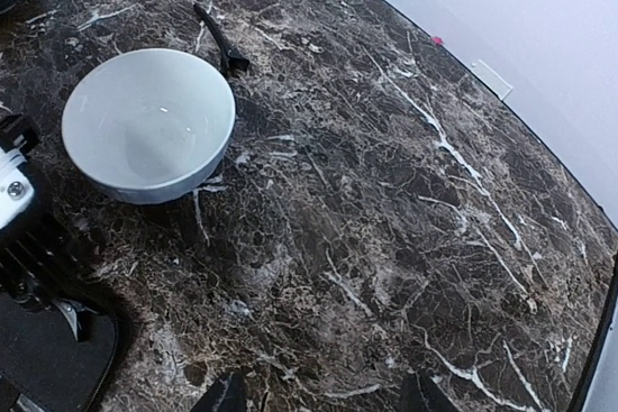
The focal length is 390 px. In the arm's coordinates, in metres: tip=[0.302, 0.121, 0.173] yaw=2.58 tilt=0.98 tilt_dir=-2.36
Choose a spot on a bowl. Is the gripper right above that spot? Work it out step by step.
Bowl: pixel (148, 119)
Going straight down, the gripper lands at: (247, 387)
Offset right in the picture: about -0.093 m
Offset up in the picture: about 0.176 m
Picture right, in the arm's axes = (cos(yaw), sin(yaw)) = (cos(2.58), sin(2.58)) = (-0.846, 0.533)
Picture up, in the arm's axes = (-sin(yaw), cos(yaw)) = (-0.533, -0.846)
Move = offset right * picture right + offset up * picture up = -0.093 * (-0.846, 0.533) + 0.176 * (-0.533, -0.846) = (-0.015, -0.198) m
Target = tip + move = (0.302, 0.121) + (-0.015, -0.198) = (0.287, -0.077) m
Length of the move = sqrt((-0.015)^2 + (-0.198)^2) = 0.199 m
Lined up (within 0.02 m)? 0.199 >= 0.02, so no
